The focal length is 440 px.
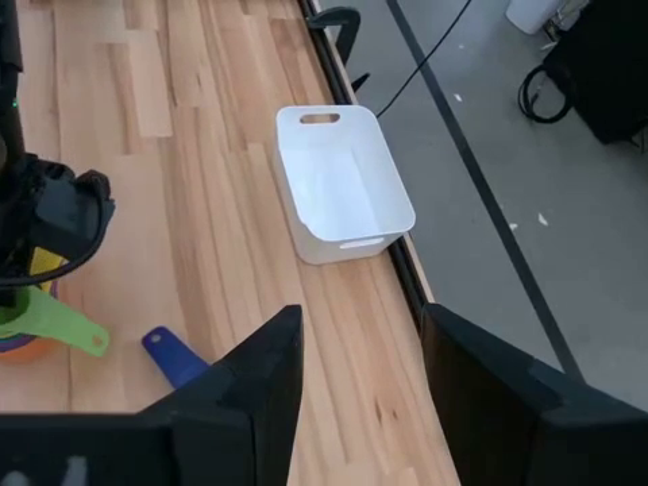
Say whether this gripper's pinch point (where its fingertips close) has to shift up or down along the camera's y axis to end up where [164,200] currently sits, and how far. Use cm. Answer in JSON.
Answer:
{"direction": "up", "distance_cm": 7.1}

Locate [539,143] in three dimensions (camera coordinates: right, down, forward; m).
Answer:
(1.052, -0.484, 2.130)

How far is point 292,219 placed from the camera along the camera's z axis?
552 millimetres

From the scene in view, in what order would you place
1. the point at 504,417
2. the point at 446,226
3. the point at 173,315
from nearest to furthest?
the point at 504,417, the point at 173,315, the point at 446,226

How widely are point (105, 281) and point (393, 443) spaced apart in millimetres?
362

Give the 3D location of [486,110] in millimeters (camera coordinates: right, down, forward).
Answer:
(801, -654, 2149)

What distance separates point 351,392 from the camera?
49.5 cm

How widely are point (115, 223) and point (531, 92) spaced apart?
2341 mm

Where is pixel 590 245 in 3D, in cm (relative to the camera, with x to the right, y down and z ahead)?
(116.3, 0.9, 189.7)

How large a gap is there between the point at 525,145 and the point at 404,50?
761mm

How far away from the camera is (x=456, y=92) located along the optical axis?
7.055ft

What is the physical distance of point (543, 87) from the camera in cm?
233.9

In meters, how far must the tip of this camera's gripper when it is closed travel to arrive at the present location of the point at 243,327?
0.406

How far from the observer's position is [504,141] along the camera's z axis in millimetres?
2073

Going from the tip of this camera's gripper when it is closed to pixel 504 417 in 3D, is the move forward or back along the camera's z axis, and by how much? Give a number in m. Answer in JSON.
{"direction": "back", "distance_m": 0.041}

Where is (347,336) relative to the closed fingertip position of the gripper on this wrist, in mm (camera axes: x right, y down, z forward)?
(18, 93, 415)

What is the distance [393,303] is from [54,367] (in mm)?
381

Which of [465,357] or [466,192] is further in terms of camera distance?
[466,192]

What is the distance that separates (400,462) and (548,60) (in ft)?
8.214

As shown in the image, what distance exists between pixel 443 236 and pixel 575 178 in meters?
0.877

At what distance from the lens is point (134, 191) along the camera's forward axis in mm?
534

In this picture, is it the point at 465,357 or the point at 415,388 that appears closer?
the point at 465,357

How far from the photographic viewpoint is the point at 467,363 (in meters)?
0.080

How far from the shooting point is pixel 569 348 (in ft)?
5.294

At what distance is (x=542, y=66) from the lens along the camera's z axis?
7.467 feet

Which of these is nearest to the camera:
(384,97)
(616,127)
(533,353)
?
(533,353)

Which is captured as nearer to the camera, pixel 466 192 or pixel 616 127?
pixel 466 192
